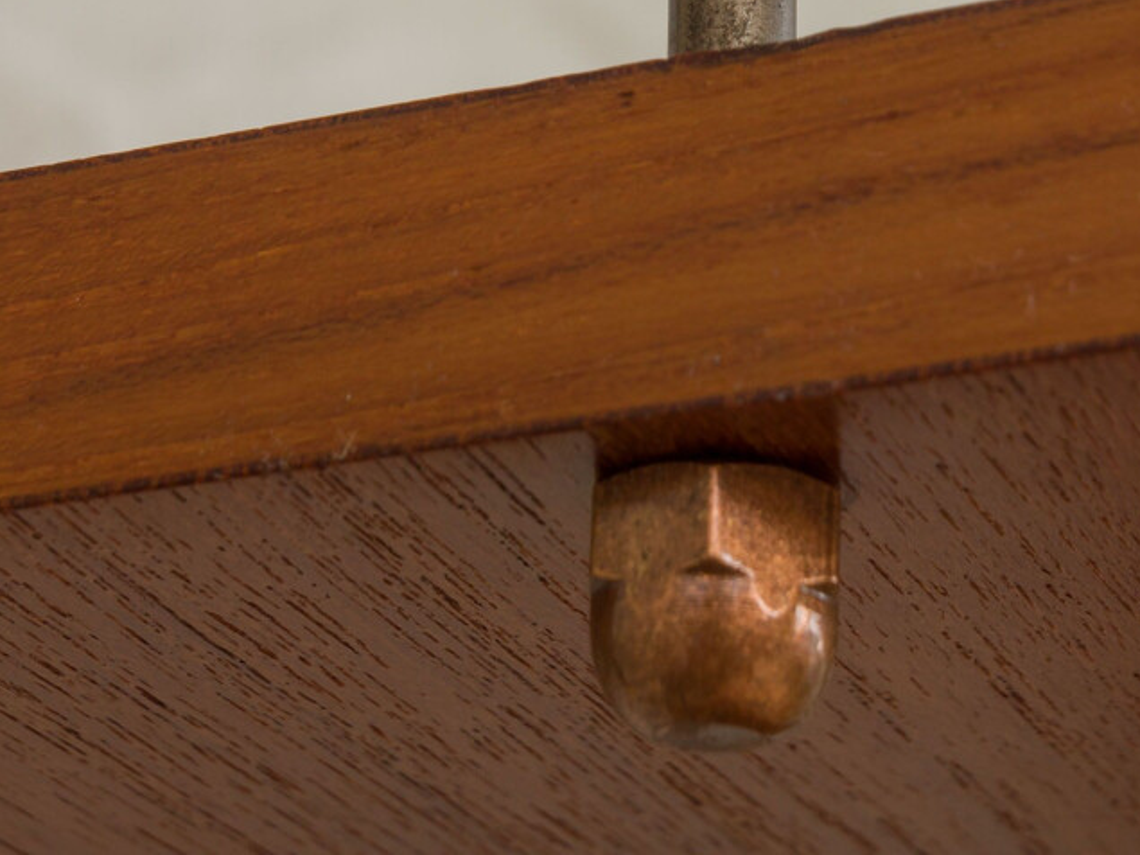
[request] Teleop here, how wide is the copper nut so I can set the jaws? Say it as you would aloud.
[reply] One centimetre.
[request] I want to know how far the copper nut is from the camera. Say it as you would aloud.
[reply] Thirteen centimetres.
